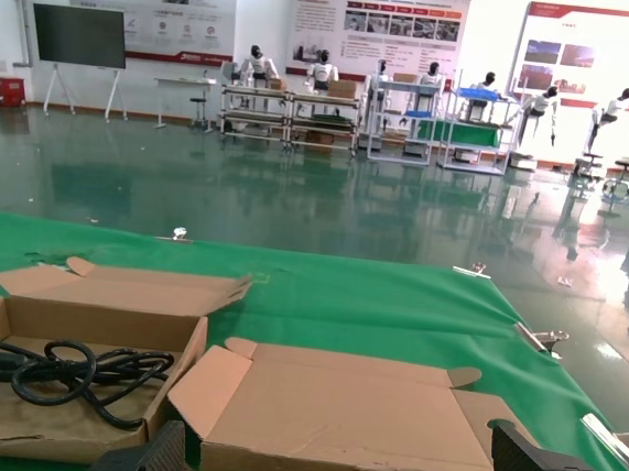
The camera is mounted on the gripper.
> Where along the depth axis is the spot at (286, 181), counting from the camera, in centimetres?
443 cm
> camera to the spot at (311, 87) distance pls
Report lengths in centimetres.
579 cm
> Tell me whether the spot at (535, 138) is closer to the camera than the spot at (434, 214).
no
> Estimate the distance between the camera and the spot at (475, 74). Report lengths in centimetres.
584 cm
